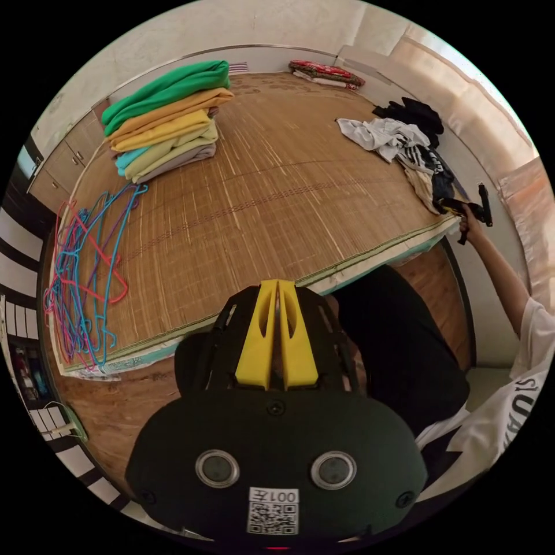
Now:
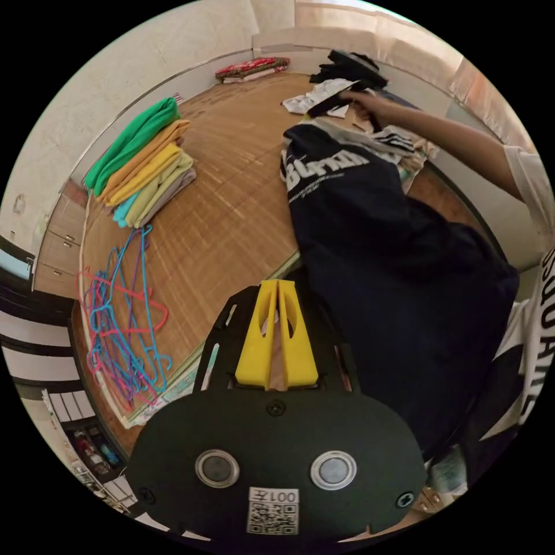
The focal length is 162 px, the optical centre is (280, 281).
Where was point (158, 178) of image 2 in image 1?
[174, 141]
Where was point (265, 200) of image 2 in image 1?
[268, 217]
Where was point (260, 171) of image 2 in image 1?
[279, 181]
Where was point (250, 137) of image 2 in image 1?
[288, 139]
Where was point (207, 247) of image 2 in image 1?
[188, 241]
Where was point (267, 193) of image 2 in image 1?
[275, 211]
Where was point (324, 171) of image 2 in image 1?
moved
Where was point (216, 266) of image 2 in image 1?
[189, 268]
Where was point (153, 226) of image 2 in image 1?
[149, 188]
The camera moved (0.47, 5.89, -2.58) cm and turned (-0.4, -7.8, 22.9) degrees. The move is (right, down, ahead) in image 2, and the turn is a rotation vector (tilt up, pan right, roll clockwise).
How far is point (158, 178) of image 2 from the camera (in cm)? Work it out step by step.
Same point in image 1: (174, 141)
Lens distortion: too large to triangulate
Estimated depth ≈ 30.5 cm
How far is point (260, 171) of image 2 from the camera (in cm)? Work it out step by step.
Same point in image 1: (279, 181)
Lens distortion: too large to triangulate
Estimated depth ≈ 34.5 cm
